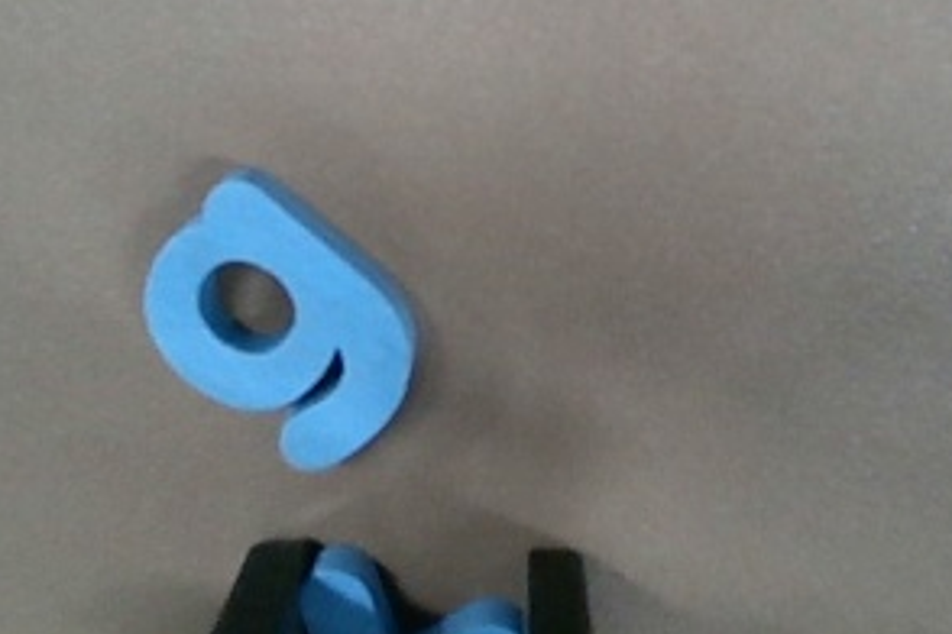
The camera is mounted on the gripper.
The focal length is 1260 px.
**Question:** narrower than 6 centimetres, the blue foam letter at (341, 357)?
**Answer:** yep

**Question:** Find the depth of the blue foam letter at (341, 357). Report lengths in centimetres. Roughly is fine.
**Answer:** 15 centimetres

